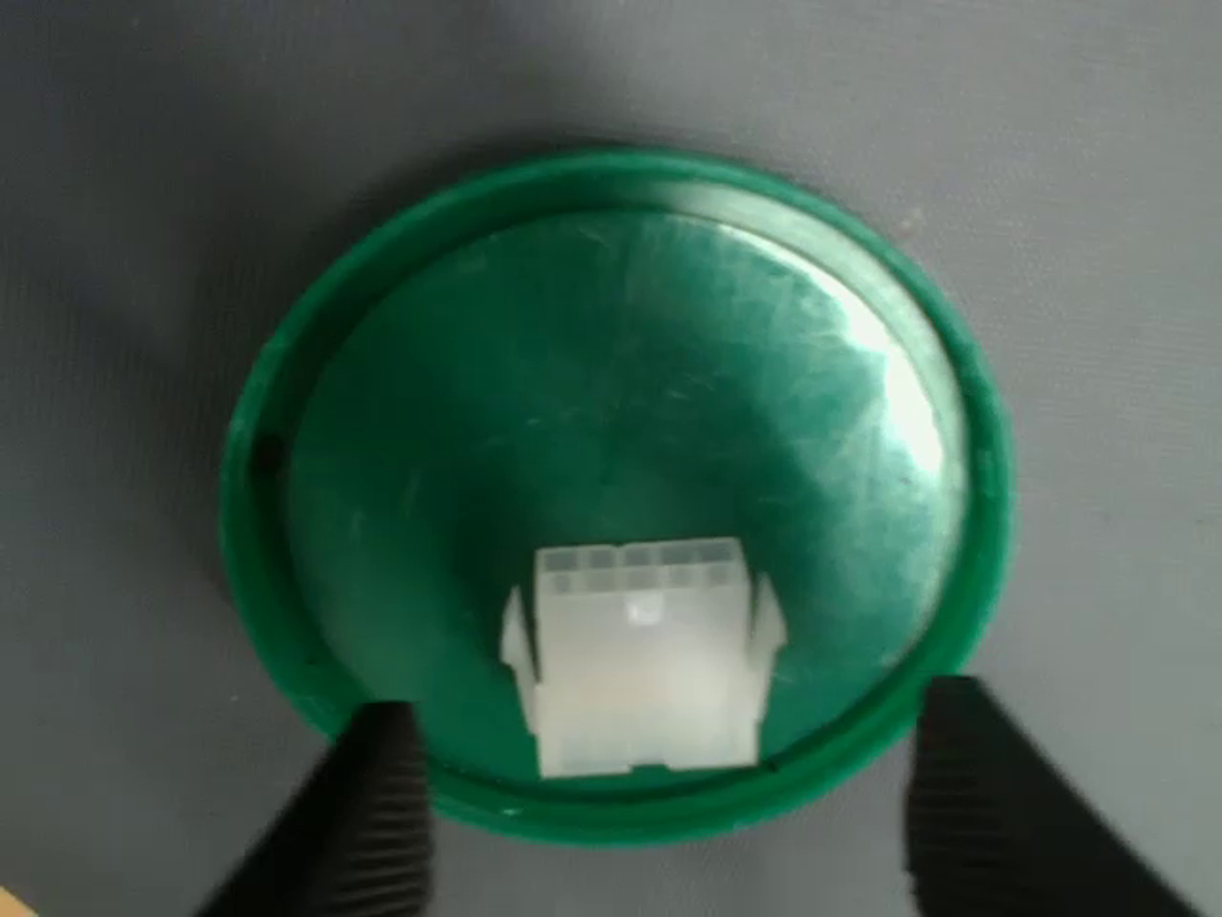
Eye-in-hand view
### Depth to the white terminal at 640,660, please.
About 12.6cm from the camera.

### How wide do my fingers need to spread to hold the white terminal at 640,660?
Probably around 3.0cm.

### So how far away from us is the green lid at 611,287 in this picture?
Looks like 12.2cm.

